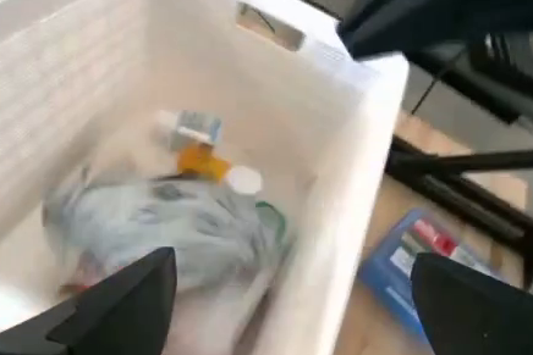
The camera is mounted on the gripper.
Would sliding the grey patterned pouch at <164, 222> rightward in the image start closing the horizontal gap to the white pill bottle at <245, 179>?
Answer: yes
Which way, right or left in the camera's view, would the grey patterned pouch at <164, 222> move if kicked on the side turned away from the white pill bottle at <245, 179>?
Answer: right
